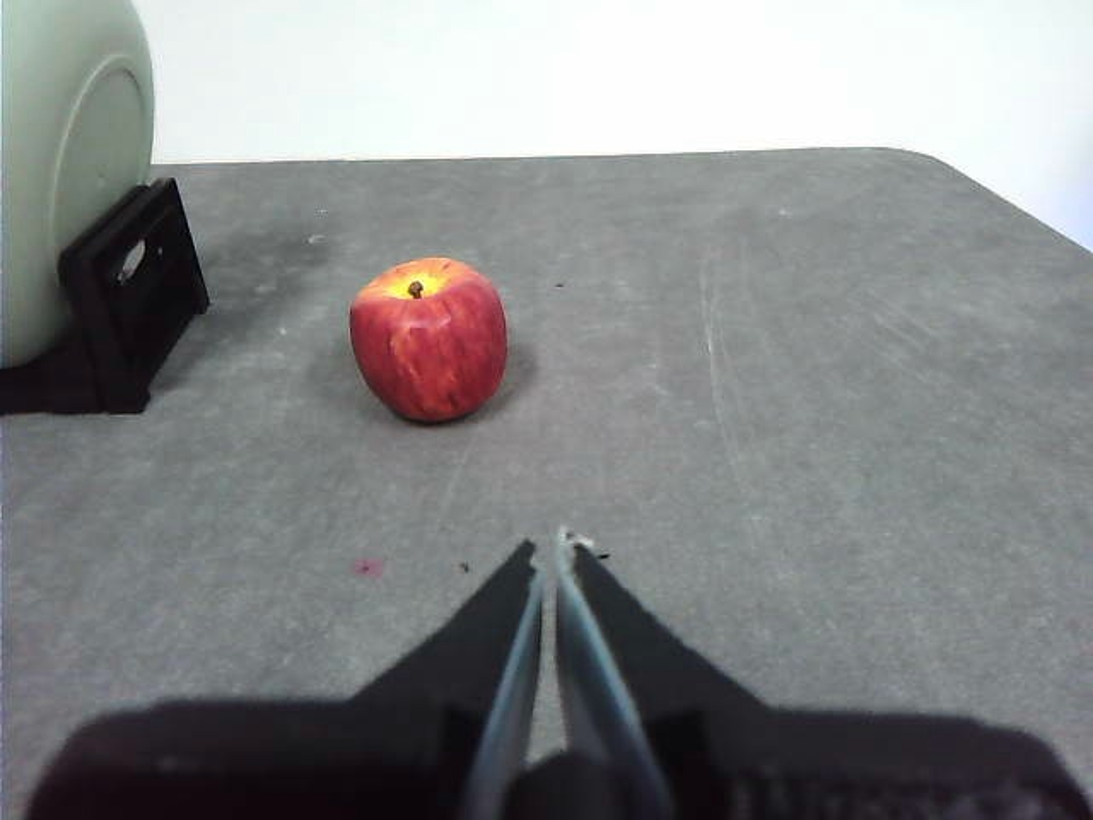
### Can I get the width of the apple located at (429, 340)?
7.1 centimetres.

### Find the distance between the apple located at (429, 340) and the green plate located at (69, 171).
16.7 centimetres.

